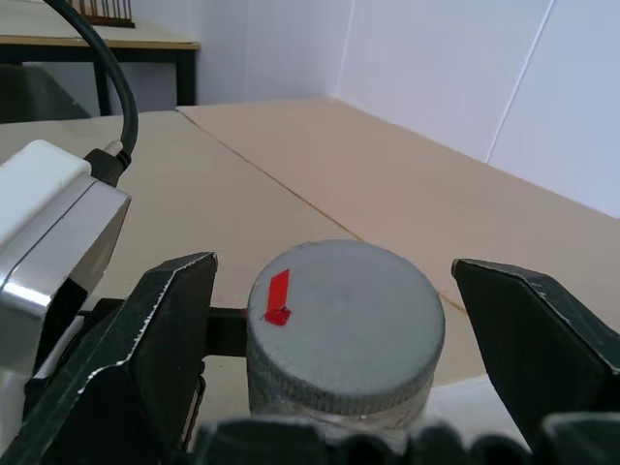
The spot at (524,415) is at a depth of 72 mm.
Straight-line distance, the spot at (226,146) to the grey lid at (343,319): 542 mm.
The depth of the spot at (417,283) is 91 mm.
